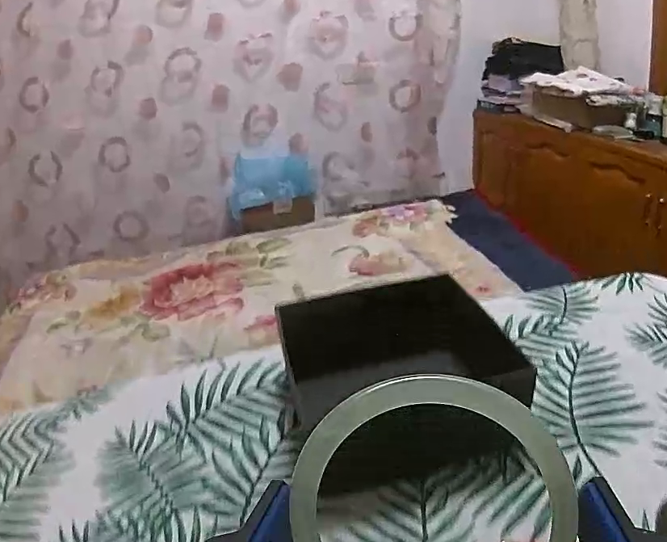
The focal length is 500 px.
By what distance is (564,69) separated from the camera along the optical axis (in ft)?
6.38

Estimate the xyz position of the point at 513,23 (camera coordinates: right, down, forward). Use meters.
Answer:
(0.788, -1.241, 2.100)

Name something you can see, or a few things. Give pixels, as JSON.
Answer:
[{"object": "bangle", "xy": [434, 514]}]

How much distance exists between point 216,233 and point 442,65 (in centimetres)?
124.9

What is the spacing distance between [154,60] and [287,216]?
2.896ft

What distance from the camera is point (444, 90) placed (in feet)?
7.10

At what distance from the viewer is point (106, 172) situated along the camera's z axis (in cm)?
192.6

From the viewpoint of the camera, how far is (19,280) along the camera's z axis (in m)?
1.94

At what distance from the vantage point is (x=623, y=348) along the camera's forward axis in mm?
337

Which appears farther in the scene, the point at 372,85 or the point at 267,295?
the point at 372,85

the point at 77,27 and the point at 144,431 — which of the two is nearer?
the point at 144,431

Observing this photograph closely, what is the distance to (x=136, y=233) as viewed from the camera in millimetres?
2054

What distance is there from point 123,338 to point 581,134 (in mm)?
1578

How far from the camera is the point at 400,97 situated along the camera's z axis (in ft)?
6.98

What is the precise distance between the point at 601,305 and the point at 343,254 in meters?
0.92

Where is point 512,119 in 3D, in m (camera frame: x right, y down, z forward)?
(0.735, -0.682, 1.990)

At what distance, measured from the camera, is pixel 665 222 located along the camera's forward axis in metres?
1.27
